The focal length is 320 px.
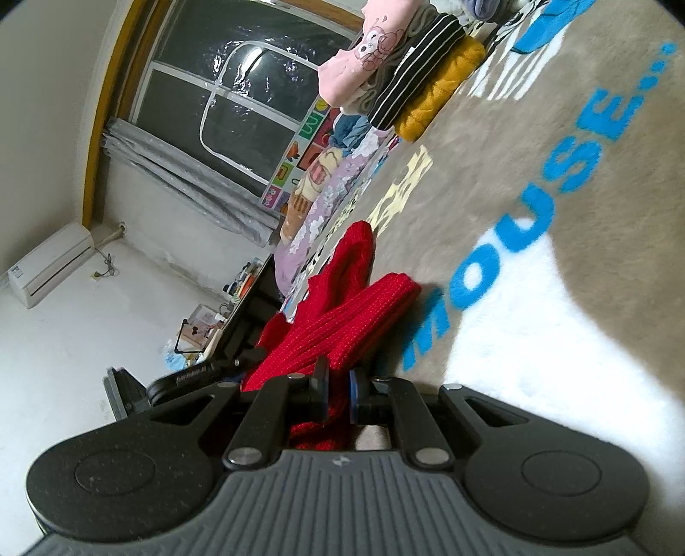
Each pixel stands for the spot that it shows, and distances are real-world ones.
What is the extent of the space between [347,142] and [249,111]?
2.846ft

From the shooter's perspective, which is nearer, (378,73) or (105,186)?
(378,73)

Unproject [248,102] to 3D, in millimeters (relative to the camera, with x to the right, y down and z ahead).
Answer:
(-551, -1130, 1652)

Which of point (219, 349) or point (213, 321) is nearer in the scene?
point (219, 349)

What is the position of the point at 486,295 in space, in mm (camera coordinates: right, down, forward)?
(53, 3, 106)

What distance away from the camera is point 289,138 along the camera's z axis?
175.5 cm

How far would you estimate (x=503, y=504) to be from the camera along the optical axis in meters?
0.041

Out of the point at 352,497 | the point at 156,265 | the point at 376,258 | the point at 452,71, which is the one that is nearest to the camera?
the point at 352,497

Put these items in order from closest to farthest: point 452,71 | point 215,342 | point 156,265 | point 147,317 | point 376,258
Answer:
point 376,258 → point 452,71 → point 215,342 → point 147,317 → point 156,265

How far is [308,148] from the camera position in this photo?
5.652 ft

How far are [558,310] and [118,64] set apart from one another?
8.363 ft

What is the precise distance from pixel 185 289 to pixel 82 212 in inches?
47.14

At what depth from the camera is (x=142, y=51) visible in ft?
4.661

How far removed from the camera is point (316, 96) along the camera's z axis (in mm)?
1585

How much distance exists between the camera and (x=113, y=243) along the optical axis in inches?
88.24

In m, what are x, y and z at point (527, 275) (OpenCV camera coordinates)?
(0.060, -0.004, 0.089)

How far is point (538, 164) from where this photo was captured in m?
0.106

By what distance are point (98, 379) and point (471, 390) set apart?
2.208 metres

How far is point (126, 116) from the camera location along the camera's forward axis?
175.0 cm

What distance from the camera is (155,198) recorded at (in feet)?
6.799

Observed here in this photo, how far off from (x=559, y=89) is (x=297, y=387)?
0.584 feet

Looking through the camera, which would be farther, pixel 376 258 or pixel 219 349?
pixel 219 349

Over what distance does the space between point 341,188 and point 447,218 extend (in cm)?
121.5
